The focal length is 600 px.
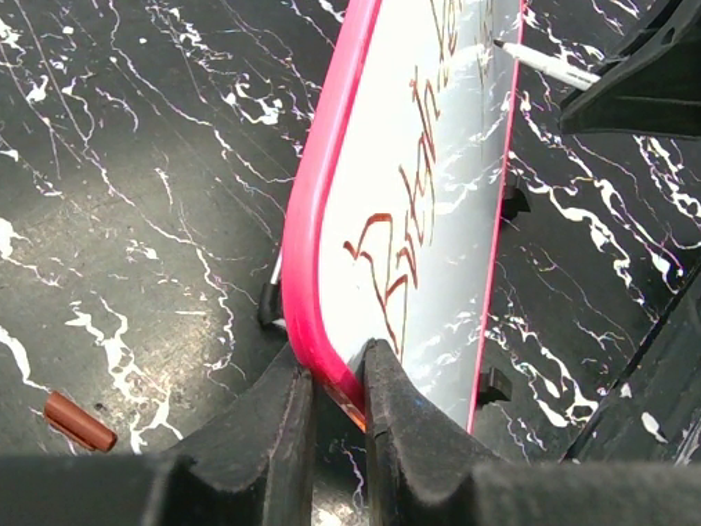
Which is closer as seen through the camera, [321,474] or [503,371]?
[321,474]

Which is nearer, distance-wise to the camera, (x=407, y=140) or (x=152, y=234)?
(x=407, y=140)

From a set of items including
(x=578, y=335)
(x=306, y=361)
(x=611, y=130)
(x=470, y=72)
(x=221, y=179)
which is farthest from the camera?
(x=578, y=335)

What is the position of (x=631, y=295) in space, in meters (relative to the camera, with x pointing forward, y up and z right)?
(0.475, -0.026, 0.224)

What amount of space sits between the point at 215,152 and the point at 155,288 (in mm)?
105

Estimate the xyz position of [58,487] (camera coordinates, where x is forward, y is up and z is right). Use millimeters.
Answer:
(33, -13, -17)

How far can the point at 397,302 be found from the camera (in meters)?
0.167

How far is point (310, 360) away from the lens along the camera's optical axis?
0.115 meters

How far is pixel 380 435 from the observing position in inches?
3.36

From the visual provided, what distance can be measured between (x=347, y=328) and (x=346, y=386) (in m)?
0.012

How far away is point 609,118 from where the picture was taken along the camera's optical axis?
0.344 metres

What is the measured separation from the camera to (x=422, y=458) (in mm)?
75

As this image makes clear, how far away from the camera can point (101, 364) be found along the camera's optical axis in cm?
33.7

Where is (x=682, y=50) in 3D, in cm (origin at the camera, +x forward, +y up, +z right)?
(29.7, 10.6, 16.5)

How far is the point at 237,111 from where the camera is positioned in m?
0.425

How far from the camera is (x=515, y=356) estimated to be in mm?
422

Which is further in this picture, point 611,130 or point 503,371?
point 503,371

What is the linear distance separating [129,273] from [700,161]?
1.687 ft

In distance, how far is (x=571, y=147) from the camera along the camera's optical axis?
20.23 inches

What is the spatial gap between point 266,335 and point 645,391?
0.945 ft

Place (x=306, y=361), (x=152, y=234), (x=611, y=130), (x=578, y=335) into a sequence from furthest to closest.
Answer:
(x=578, y=335)
(x=152, y=234)
(x=611, y=130)
(x=306, y=361)

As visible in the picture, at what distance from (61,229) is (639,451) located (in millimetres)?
419

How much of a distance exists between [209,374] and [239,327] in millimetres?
34
